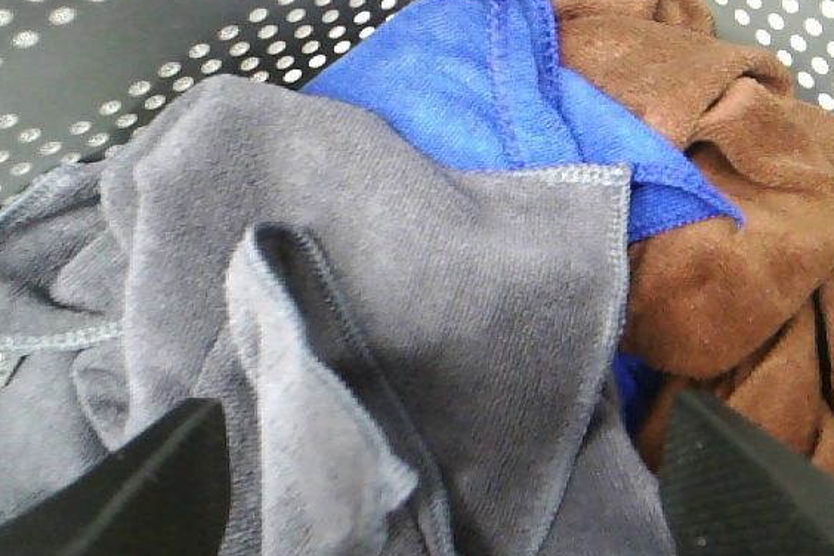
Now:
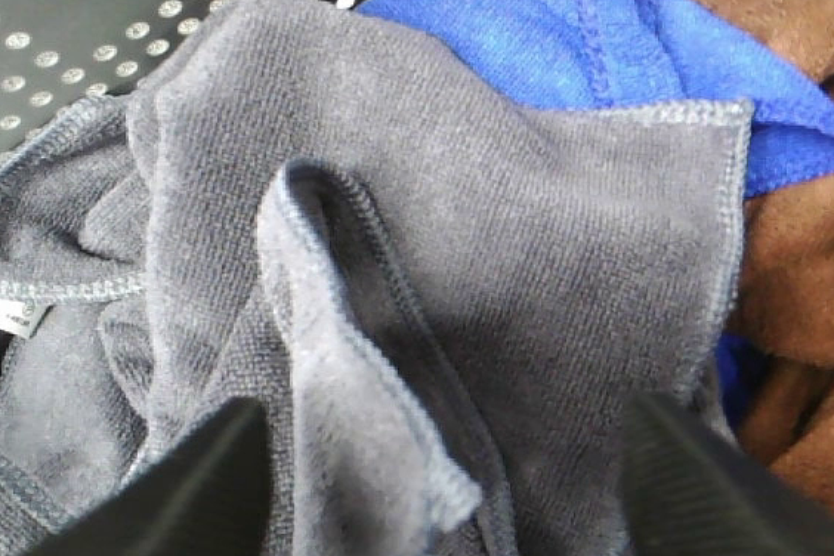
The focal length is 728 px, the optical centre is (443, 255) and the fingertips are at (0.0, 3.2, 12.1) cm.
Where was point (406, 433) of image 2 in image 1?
[359, 441]
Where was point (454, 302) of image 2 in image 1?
[395, 337]
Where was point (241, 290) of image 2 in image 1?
[210, 334]
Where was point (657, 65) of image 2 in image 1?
[557, 135]
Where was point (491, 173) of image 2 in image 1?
[424, 228]
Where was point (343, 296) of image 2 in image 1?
[307, 335]
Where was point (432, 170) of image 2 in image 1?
[374, 227]
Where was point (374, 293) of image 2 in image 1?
[327, 332]
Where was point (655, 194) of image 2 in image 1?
[559, 241]
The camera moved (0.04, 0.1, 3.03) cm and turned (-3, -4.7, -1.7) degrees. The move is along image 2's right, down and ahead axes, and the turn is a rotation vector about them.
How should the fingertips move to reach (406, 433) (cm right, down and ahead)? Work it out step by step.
Match in image 1: (359, 441)
Lens distortion: small
With the camera's turn undone = (359, 441) rotated by (3, 4.7, 1.7) degrees = (415, 398)
Disparity in y = 398 - 433 = -35 px
Pixels from centre = 398 - 255 = 143 px
Depth = (focal length * move down - pixels from centre * move ahead) / disparity = (728 * 0.1 - 143 * 3.03) / (-35) = (72.8 - 433.29) / (-35) = -360.49 / (-35) = 10.3 cm
Right of the camera = (x - centre x) * depth / focal length = (406 - 443) * 10.3 / 728 = -0.5 cm
Down from the camera = (y - centre y) * depth / focal length = (433 - 255) * 10.3 / 728 = 2.5 cm
From the fingertips = (right, down, depth) - fingertips = (-0.5, 2.5, 10.3) - (0.0, 3.2, 12.1) = (-0.5, -0.7, -1.8) cm
Between the fingers? maybe
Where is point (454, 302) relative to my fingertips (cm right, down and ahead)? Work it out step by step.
Match in image 1: (395, 337)
Lens distortion: small
With the camera's turn undone = (395, 337) rotated by (3, 4.7, 1.7) degrees = (453, 298)
Disparity in y = 298 - 302 = -4 px, too small to triangulate
Depth by eye: about 15.8 cm
Right of the camera = (x - centre x) * depth / focal length = (454 - 443) * 15.8 / 728 = 0.2 cm
Down from the camera = (y - centre y) * depth / focal length = (302 - 255) * 15.8 / 728 = 1.0 cm
From the fingertips = (right, down, depth) - fingertips = (0.2, 1.0, 15.8) - (0.0, 3.2, 12.1) = (0.2, -2.2, 3.7) cm
Between the fingers? no
